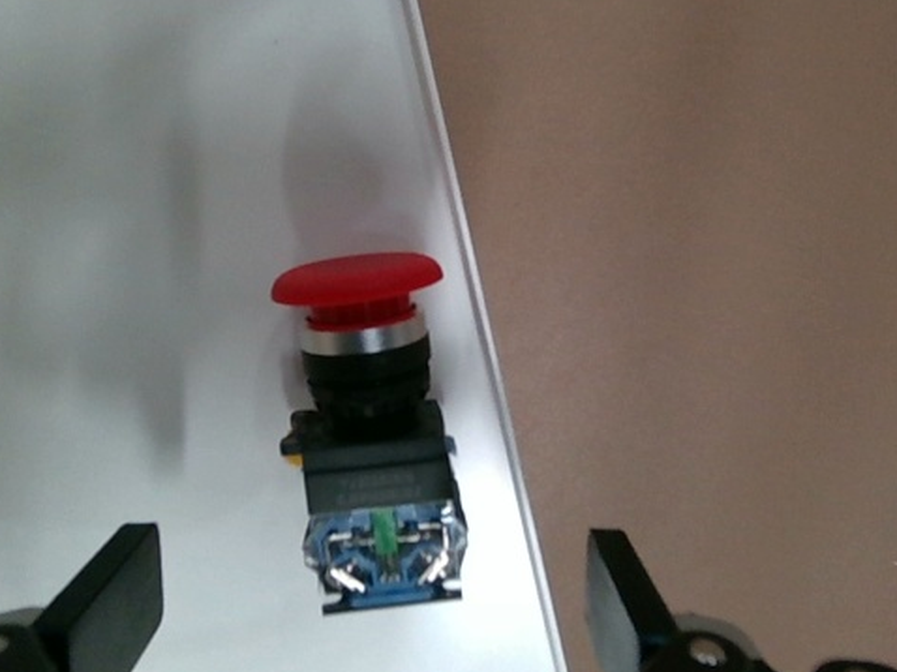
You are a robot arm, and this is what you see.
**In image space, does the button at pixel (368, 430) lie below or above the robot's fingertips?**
Above

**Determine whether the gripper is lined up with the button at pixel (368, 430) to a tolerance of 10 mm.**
No

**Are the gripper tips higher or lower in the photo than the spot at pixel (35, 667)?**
Higher

